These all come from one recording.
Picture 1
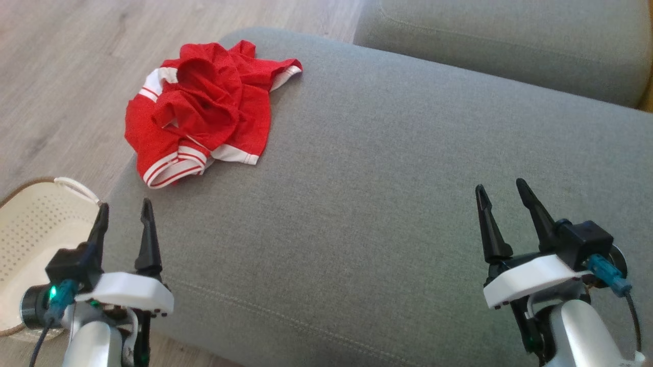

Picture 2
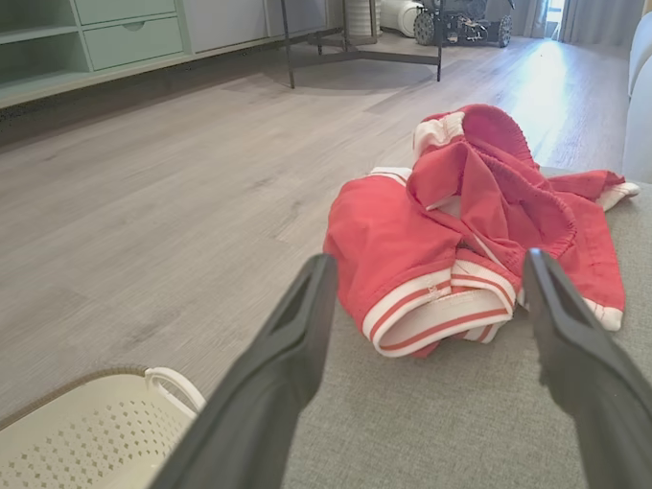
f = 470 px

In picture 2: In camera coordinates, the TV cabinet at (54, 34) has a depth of 5.9 feet.
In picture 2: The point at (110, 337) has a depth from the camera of 2.9 feet.
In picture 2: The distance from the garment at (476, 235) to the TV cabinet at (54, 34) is 6.5 feet.
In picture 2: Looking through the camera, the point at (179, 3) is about 6.5 feet away.
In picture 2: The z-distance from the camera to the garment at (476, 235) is 0.9 feet.
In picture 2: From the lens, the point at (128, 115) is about 6.4 feet away.
